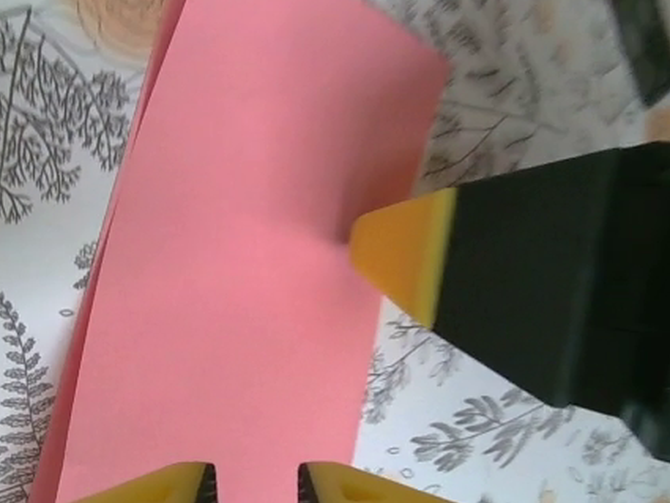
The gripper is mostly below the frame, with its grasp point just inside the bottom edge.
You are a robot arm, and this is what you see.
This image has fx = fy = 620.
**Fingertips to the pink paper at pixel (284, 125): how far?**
Roughly 11.1 centimeters.

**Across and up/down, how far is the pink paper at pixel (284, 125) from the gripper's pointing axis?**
0.9 centimeters to the right; 3.1 centimeters up.

